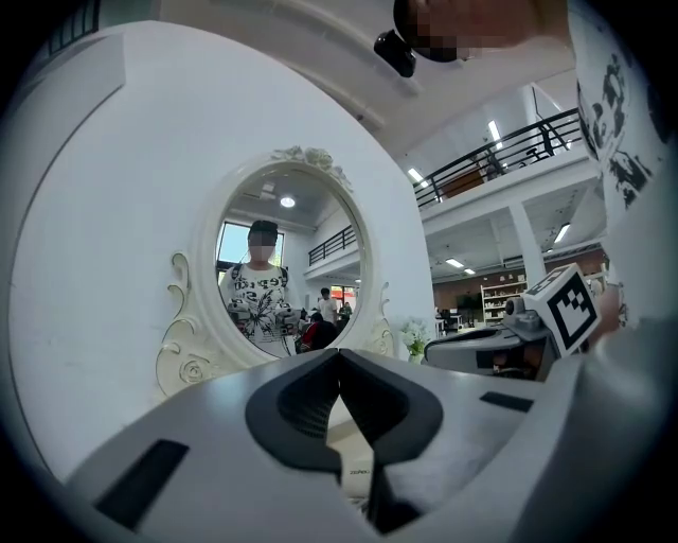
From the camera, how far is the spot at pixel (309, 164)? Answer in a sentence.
Along the camera's viewing axis, the spot at pixel (309, 164) is 0.474 metres out.
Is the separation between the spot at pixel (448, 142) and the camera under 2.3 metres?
nope
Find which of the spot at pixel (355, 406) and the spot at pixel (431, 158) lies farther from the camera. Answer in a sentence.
For the spot at pixel (355, 406) versus the spot at pixel (431, 158), the deeper object is the spot at pixel (431, 158).
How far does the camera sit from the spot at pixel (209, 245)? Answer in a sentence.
The range from the camera to the spot at pixel (209, 245) is 0.275 metres.
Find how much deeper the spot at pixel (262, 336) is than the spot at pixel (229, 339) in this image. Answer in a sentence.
The range offset of the spot at pixel (262, 336) beyond the spot at pixel (229, 339) is 0.077 metres.
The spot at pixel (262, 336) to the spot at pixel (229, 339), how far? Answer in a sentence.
The vector from the spot at pixel (262, 336) to the spot at pixel (229, 339) has a length of 0.087 metres.
